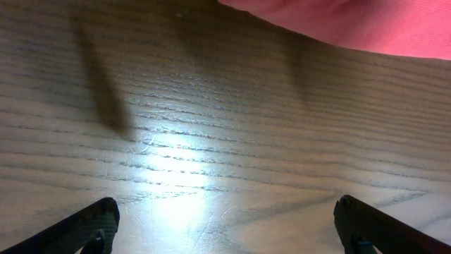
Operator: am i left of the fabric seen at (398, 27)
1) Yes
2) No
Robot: 1)
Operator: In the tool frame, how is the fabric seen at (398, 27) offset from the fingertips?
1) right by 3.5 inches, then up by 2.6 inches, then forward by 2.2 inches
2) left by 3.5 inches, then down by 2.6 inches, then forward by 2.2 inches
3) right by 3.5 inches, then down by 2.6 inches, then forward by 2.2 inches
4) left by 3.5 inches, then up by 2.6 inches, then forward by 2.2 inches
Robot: 1)
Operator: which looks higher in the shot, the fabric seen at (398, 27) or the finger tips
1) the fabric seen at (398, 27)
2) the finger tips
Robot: 1)
